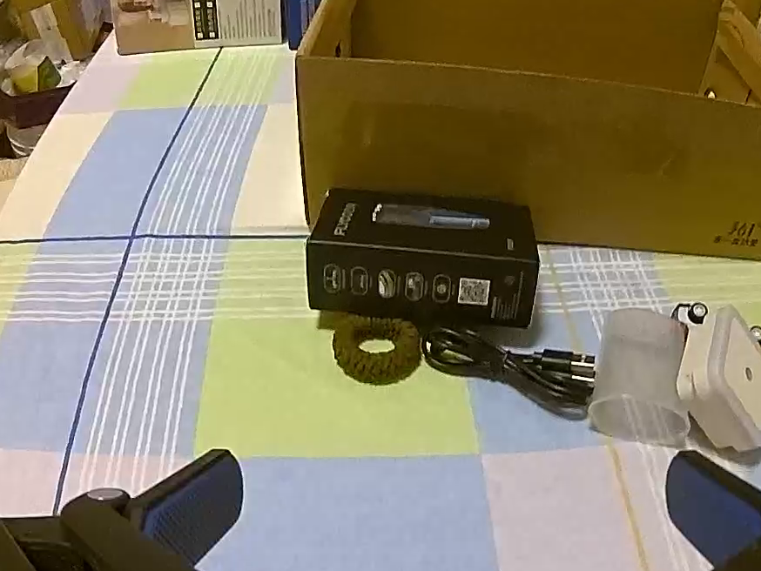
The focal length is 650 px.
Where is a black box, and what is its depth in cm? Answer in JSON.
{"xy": [422, 259], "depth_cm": 34.8}
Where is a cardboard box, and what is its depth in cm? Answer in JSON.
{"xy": [572, 94], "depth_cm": 35.4}
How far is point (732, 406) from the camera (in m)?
0.306
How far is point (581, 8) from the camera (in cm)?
51.6
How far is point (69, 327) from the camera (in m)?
0.353
